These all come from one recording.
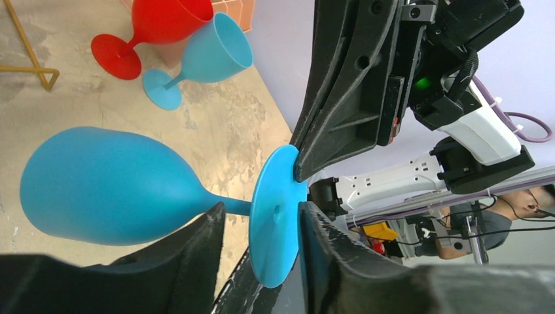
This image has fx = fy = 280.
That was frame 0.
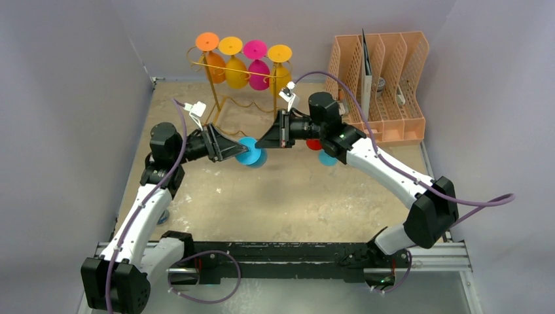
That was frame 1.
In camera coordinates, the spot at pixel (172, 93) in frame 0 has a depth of 50 centimetres.
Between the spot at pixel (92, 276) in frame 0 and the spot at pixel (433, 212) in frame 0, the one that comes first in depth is the spot at pixel (92, 276) in frame 0.
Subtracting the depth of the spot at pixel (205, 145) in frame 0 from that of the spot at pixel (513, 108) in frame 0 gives 14 centimetres.
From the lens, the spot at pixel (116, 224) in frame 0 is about 14 centimetres away.
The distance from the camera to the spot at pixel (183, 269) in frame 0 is 8 centimetres.
